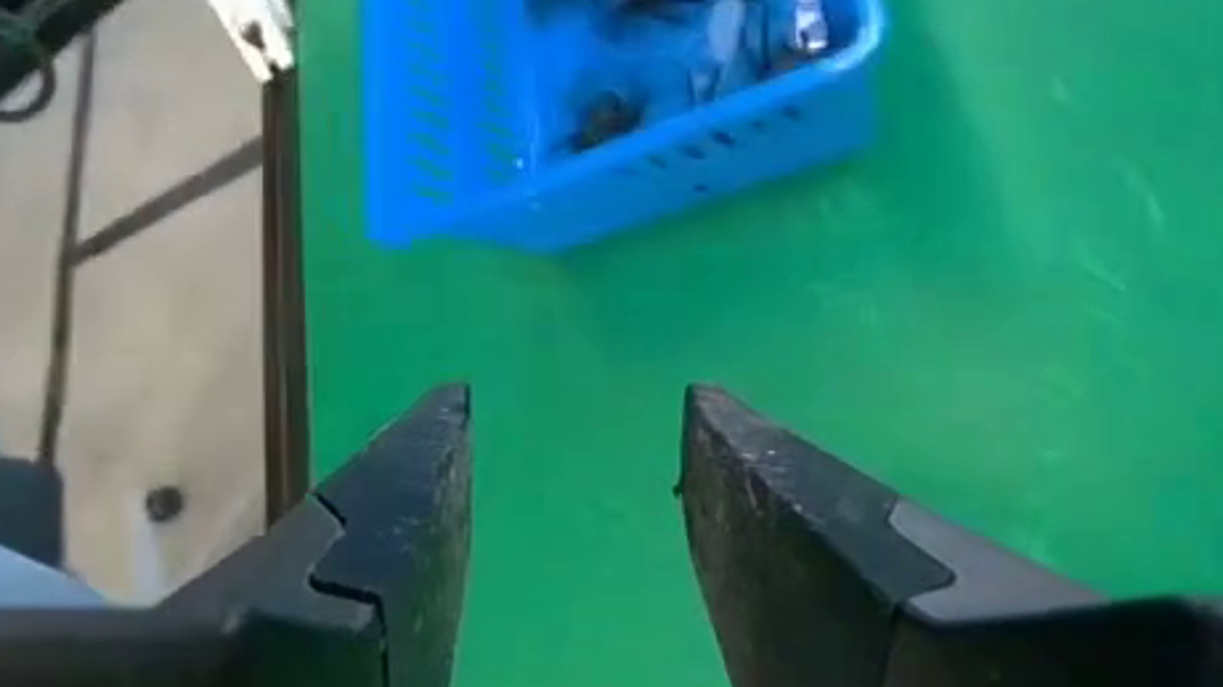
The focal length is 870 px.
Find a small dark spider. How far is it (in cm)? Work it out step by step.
Location: (614, 110)
Endpoints: (577, 131), (638, 100)
Apparent size = √((638 - 577)² + (131 - 100)²) = 68 px
True size ≈ 1.8 cm
Distance from the camera = focal length × true size / apparent size = 870 × 1.8 / 68 = 23.0 cm
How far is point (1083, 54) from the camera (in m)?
0.175
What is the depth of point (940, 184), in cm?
18.4
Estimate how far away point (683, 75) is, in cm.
22.2
